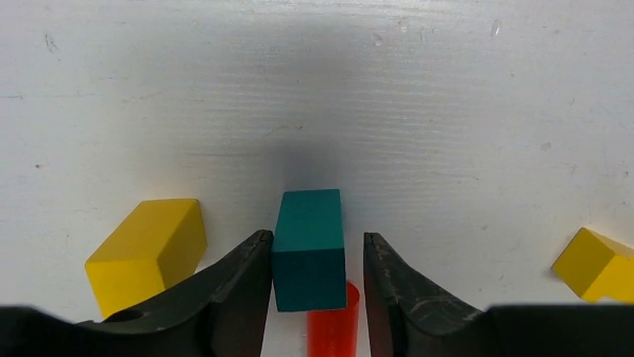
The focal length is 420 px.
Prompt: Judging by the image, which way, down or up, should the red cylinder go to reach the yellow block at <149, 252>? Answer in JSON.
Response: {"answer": "up"}

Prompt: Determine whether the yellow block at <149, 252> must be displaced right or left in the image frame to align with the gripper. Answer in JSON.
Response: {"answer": "right"}

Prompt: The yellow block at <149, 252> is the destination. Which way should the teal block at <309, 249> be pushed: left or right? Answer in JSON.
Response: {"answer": "left"}

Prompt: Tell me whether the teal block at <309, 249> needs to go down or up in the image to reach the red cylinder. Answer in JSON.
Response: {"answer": "down"}

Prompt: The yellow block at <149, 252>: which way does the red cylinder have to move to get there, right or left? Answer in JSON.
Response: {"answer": "left"}

